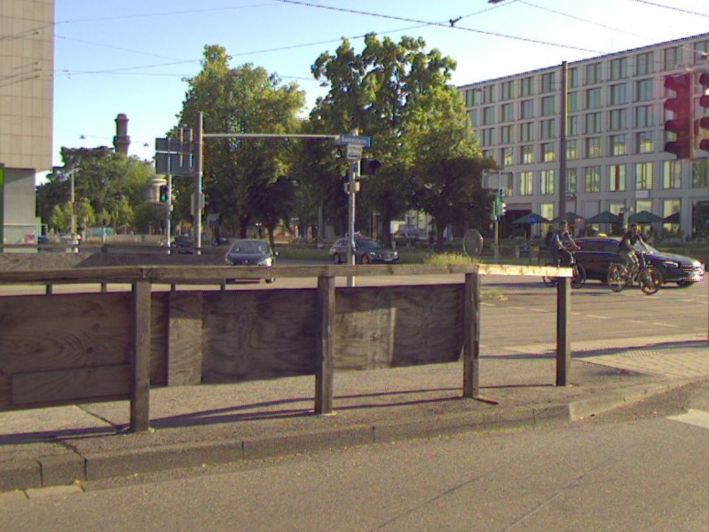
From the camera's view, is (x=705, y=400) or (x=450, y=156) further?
(x=450, y=156)

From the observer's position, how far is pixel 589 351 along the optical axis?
10297 millimetres

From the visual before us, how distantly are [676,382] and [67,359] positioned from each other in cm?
584

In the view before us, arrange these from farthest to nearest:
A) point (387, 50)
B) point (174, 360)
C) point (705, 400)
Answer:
1. point (387, 50)
2. point (705, 400)
3. point (174, 360)

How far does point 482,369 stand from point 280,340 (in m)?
2.98

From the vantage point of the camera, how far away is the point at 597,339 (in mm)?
11421

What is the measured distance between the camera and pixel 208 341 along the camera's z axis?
6053mm

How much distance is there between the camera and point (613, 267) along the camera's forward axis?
23.9 metres

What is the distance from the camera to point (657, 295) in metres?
20.3

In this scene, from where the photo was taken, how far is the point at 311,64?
219 feet

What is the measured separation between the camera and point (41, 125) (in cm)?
3822

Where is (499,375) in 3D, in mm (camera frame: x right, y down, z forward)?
(1352, 979, 8340)

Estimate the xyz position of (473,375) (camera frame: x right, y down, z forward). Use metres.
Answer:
(1.08, 0.96, 8.10)

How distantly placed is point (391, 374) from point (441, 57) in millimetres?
61919

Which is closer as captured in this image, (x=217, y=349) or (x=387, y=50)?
(x=217, y=349)

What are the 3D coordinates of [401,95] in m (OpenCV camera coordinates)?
(3.53, -12.49, 66.14)

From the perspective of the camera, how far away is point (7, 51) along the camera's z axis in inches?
1467

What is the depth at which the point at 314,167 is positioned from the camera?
70.2 meters

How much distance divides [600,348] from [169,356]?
6.12m

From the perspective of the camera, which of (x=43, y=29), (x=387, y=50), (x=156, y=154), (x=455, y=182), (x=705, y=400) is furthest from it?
(x=387, y=50)

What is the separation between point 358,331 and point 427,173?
52.7m

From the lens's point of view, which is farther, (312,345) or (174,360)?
(312,345)

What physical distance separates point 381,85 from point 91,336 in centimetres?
6367
